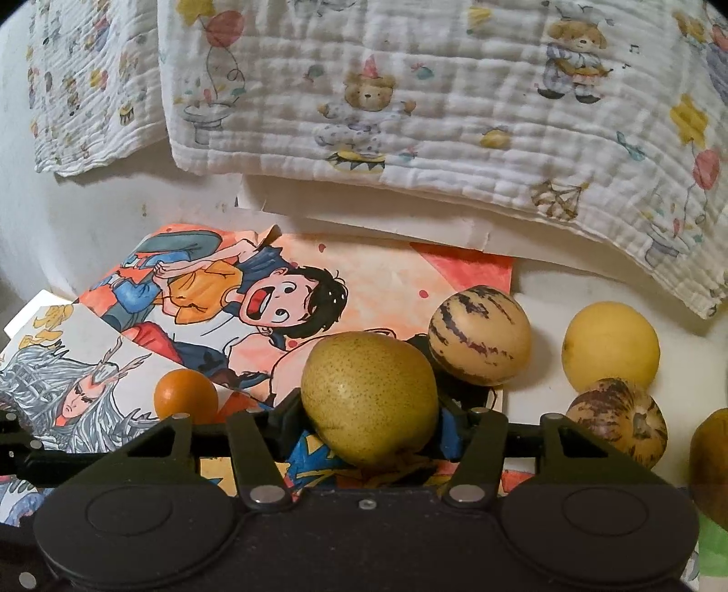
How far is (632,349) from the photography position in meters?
0.132

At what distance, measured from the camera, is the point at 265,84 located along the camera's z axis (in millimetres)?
169

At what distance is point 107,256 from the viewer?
45.3cm

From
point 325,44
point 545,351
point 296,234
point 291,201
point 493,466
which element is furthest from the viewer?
point 296,234

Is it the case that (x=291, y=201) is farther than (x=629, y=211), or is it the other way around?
(x=291, y=201)

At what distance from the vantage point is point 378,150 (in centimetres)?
19.1

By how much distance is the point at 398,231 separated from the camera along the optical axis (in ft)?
0.772

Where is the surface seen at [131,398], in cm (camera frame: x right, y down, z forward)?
(-14.5, 5.1, 16.8)

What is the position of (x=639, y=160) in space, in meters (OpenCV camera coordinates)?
(0.154, -0.087, 0.132)

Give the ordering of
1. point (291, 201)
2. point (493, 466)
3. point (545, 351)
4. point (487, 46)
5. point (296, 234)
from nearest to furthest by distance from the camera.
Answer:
point (493, 466) < point (487, 46) < point (545, 351) < point (291, 201) < point (296, 234)

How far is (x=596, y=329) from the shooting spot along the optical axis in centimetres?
14.6

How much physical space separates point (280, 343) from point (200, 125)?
15.4cm

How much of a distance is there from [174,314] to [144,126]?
0.182m

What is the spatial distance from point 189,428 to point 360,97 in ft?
0.624

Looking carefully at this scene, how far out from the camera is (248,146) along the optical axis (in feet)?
0.622

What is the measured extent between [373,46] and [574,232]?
0.165m

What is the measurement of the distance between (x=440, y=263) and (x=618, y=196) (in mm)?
138

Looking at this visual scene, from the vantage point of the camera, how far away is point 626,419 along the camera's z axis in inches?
4.15

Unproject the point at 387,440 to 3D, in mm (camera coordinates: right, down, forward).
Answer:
(6, 42, 107)

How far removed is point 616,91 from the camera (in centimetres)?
11.7

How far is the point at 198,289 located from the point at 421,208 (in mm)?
183

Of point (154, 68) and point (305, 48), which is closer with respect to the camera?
point (305, 48)

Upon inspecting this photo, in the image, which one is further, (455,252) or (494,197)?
(455,252)
